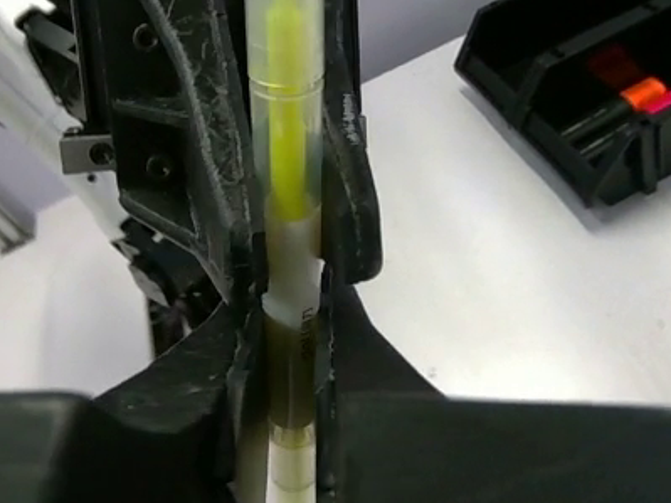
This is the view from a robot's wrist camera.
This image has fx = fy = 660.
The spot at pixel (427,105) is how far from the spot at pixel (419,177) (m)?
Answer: About 0.110 meters
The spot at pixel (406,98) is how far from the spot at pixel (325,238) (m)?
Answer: About 0.644 meters
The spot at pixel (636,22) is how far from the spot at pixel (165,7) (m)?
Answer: About 0.537 meters
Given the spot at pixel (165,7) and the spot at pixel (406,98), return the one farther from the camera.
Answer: The spot at pixel (406,98)
